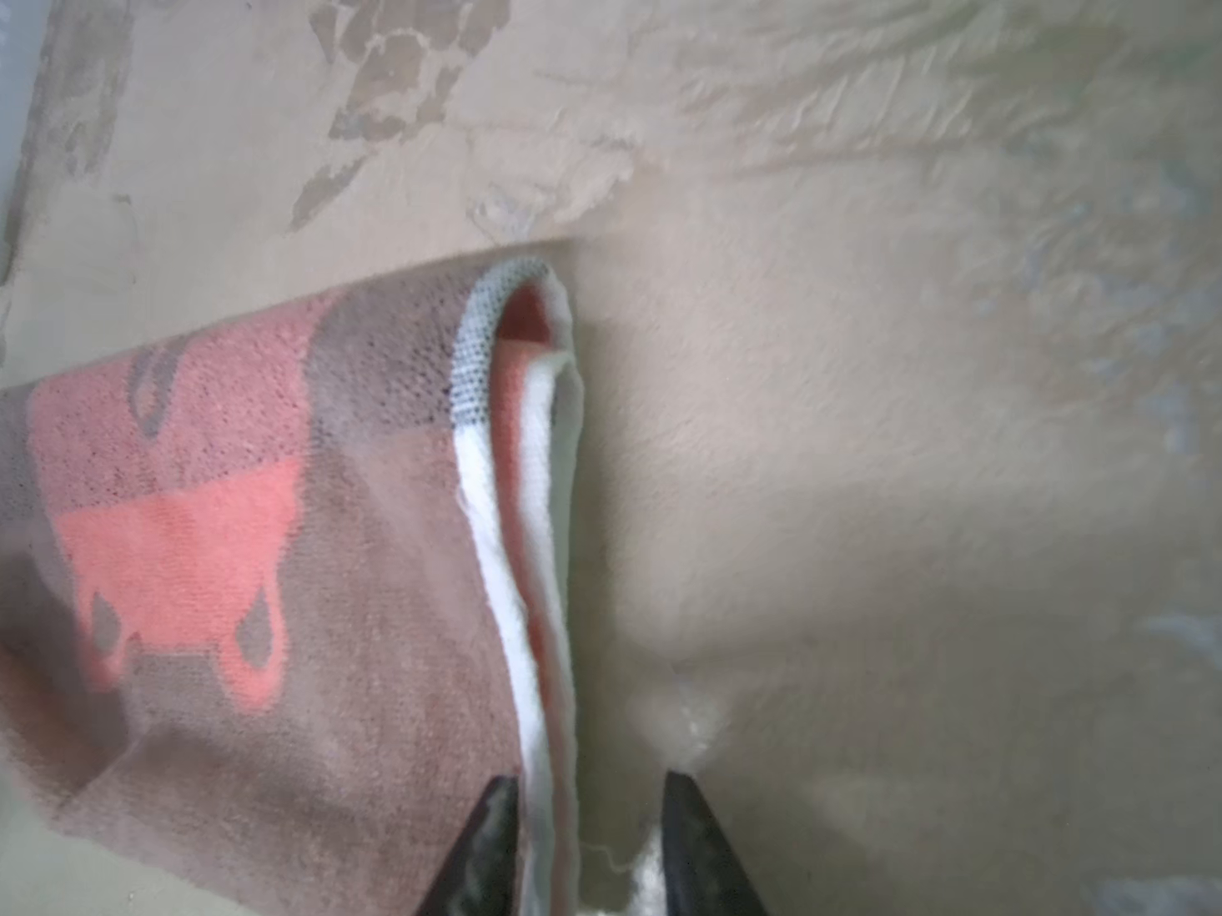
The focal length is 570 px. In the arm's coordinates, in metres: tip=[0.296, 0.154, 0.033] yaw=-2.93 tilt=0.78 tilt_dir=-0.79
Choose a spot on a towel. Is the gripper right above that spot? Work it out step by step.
Towel: at (262, 658)
Where the gripper would land: (583, 815)
Error right in the image ≈ -0.092 m
Error up in the image ≈ 0.020 m
Image right, in the arm's axes = (cos(yaw), sin(yaw)) = (cos(-2.93), sin(-2.93)) = (-0.978, -0.210)
Image up, in the arm's axes = (-sin(yaw), cos(yaw)) = (0.210, -0.978)
Move = error right · image right + error up · image up = -0.092 · (-0.978, -0.210) + 0.020 · (0.210, -0.978) = (0.094, 0.000) m
Target = tip + move = (0.296, 0.154) + (0.094, 0.000) = (0.390, 0.154) m
Distance to move = √(0.094² + 0.000²) = 0.094 m
Lined up (within 0.02 m)? 0.094 ≥ 0.02, so no
